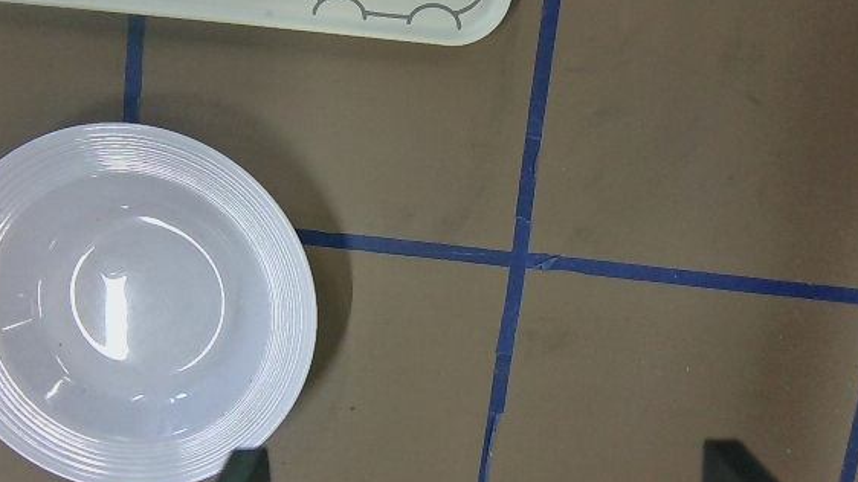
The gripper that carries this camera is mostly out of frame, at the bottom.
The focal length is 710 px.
Operator: what sideways move puts the gripper in line with the plate at x=129, y=311? A rough figure will do. Tell me briefly.
Robot: About 199 mm left, I think.
Operator: If the end effector travels 100 mm straight along where it's pointed, does it stop short of the plate at x=129, y=311?
Robot: yep
